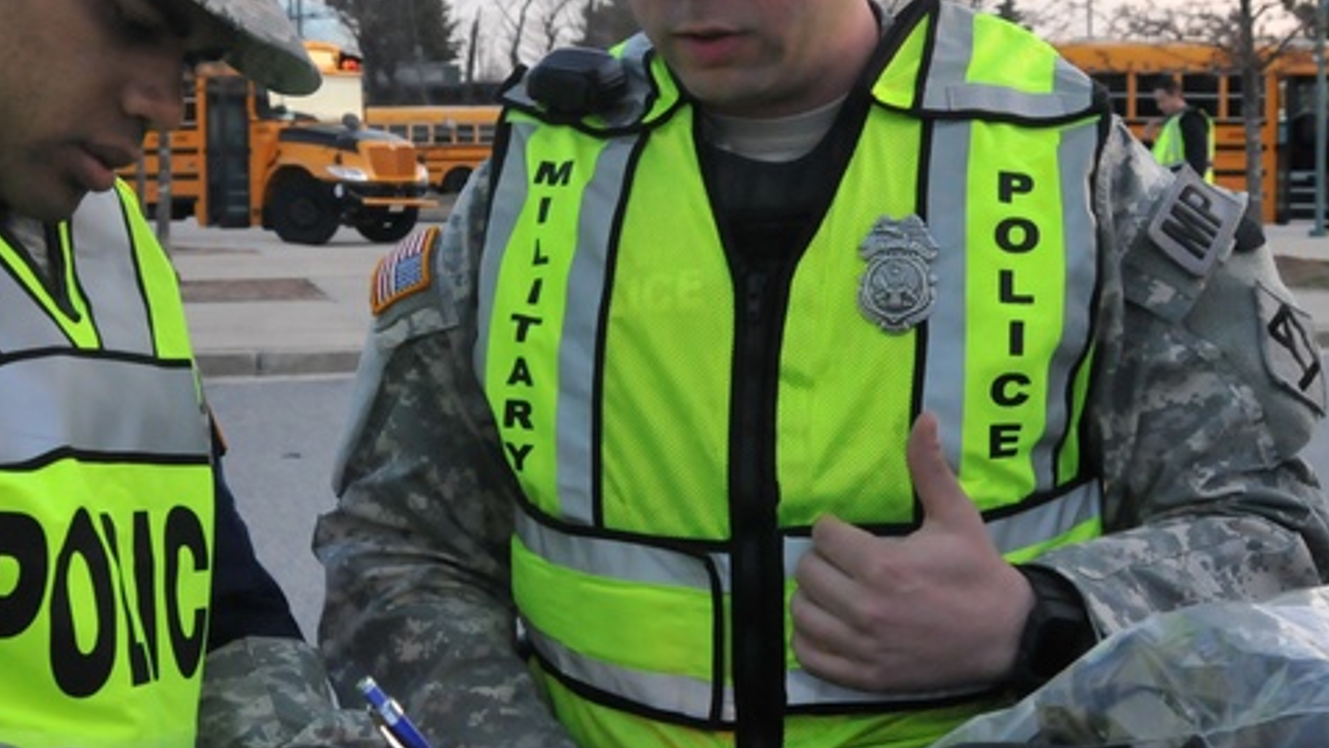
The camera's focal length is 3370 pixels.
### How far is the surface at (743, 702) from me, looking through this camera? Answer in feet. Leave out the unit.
6.1

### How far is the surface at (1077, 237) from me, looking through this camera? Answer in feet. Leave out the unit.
6.3

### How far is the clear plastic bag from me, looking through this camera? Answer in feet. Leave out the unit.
5.0

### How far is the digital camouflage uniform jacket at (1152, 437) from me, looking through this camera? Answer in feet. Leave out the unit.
6.4

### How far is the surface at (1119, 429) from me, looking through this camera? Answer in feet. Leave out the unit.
6.4

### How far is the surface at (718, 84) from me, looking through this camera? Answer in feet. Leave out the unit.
6.3

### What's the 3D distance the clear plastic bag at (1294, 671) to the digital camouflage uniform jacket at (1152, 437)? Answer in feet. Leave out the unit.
1.4

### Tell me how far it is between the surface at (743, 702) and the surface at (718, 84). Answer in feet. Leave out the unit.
1.2

